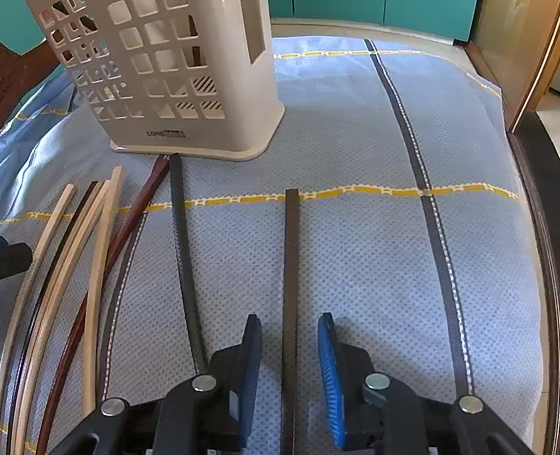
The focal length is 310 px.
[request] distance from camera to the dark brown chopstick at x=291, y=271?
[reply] 141 mm.
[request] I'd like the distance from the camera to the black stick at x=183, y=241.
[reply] 158 mm.
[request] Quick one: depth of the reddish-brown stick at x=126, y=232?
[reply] 168 mm.
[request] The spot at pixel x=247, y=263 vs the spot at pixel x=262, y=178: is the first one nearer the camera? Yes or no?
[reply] Yes.
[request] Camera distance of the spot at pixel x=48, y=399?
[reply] 115 mm.
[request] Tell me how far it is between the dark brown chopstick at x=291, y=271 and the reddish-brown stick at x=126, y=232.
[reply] 102 mm.
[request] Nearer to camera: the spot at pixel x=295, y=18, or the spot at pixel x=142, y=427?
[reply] The spot at pixel x=142, y=427.
